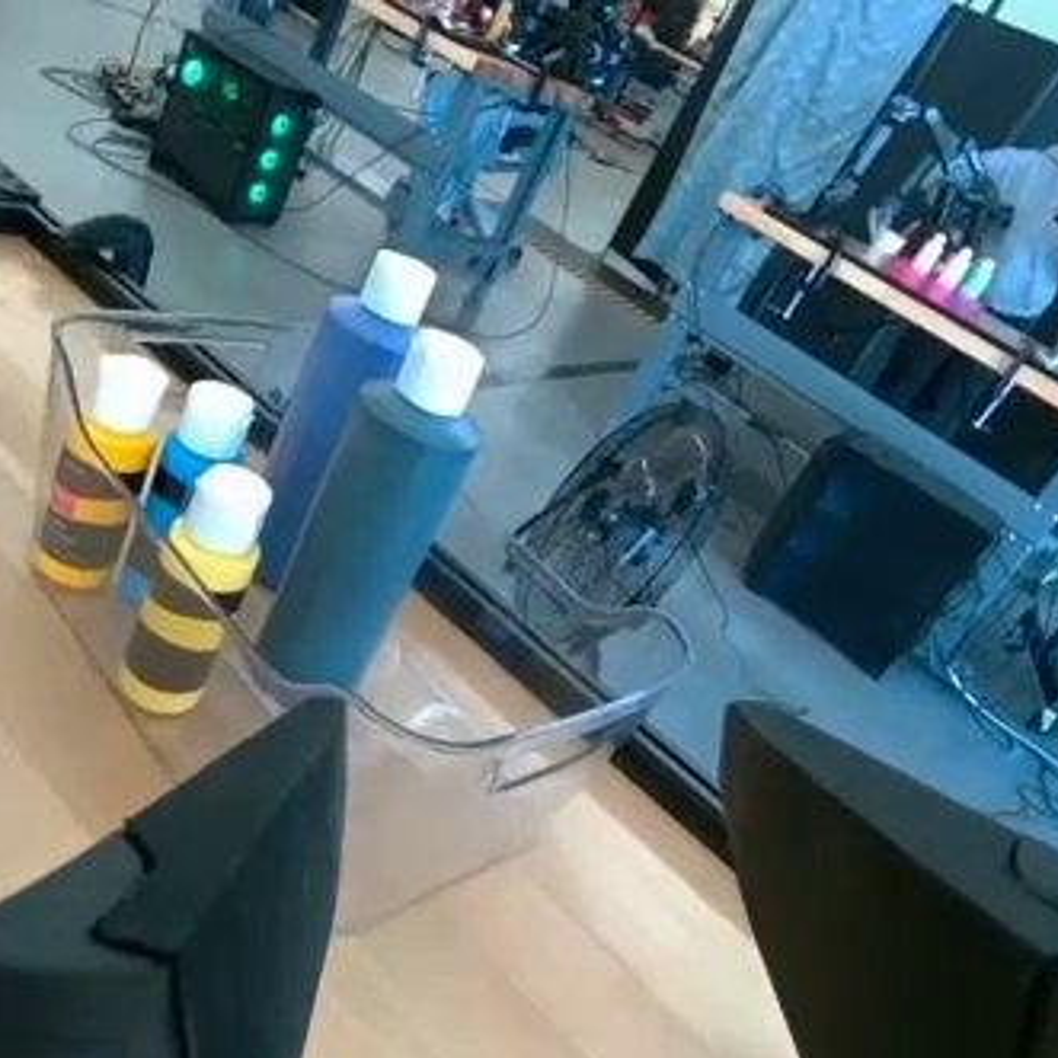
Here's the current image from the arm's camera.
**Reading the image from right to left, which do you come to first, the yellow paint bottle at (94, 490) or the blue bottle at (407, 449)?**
the blue bottle

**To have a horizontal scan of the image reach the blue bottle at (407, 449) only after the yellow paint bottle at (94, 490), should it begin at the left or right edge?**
left

